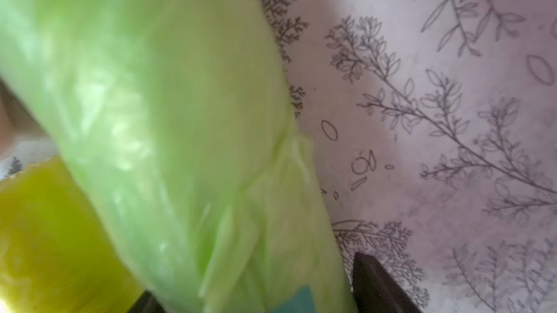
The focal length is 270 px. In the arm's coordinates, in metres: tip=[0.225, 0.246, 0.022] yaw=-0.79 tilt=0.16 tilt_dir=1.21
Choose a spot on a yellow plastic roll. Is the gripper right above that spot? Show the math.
Yellow plastic roll: pixel (11, 276)
Spot straight below the gripper: (275, 238)
Error right in the image ≈ -0.071 m
Error up in the image ≈ 0.016 m, after correcting for the viewing angle (in raw pixels, the point is below the landing spot)
Image right, in the arm's axes = (cos(yaw), sin(yaw)) = (cos(-0.79), sin(-0.79)) = (0.704, -0.710)
Image up, in the arm's axes = (-sin(yaw), cos(yaw)) = (0.710, 0.704)
Move = error right × image right + error up × image up = -0.071 × (0.704, -0.710) + 0.016 × (0.710, 0.704) = (-0.039, 0.062) m
Goal = tip + move = (0.225, 0.246) + (-0.039, 0.062) = (0.186, 0.308) m
Distance to move = √((-0.039)² + 0.062²) = 0.073 m
Lined up (within 0.02 m)? 0.073 ≥ 0.02, so no
